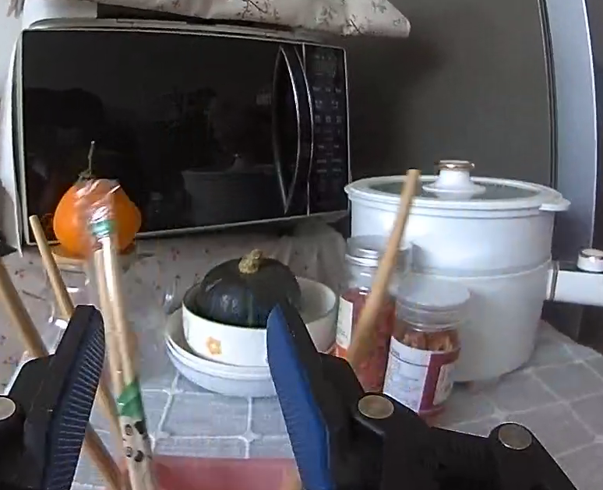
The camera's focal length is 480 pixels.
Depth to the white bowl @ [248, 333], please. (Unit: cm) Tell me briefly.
That's 39.1 cm.
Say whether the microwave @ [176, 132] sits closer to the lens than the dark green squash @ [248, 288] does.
No.
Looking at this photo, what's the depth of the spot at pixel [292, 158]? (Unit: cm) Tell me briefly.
Close to 63.6 cm.
